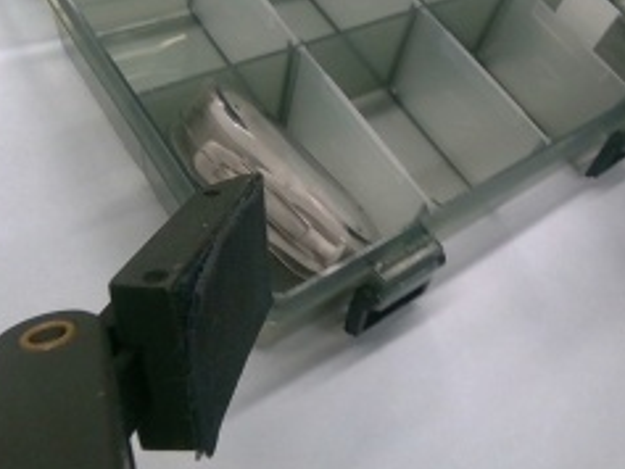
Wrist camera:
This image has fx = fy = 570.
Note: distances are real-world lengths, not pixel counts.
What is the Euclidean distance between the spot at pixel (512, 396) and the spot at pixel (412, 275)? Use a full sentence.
distance from the spot at pixel (512, 396) to the spot at pixel (412, 275) is roughly 54 mm
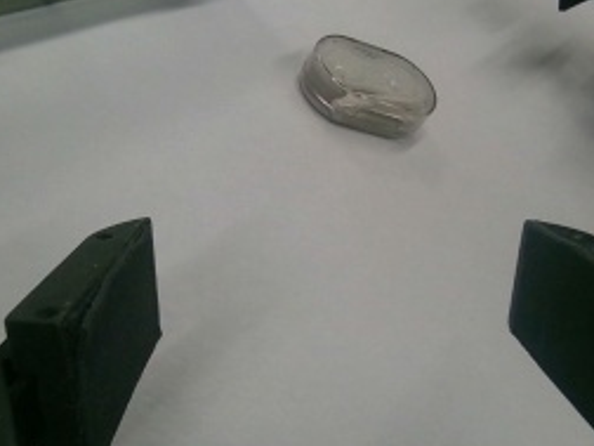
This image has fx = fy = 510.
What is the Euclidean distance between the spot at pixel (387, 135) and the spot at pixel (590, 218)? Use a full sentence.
distance from the spot at pixel (387, 135) to the spot at pixel (590, 218) is roughly 133 mm
